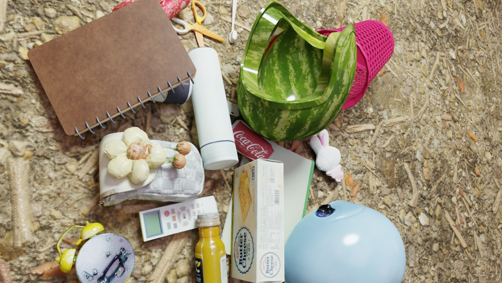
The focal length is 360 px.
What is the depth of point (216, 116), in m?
0.65
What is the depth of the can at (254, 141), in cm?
71.5
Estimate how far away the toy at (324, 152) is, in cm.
83.6
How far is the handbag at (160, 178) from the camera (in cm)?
58.8
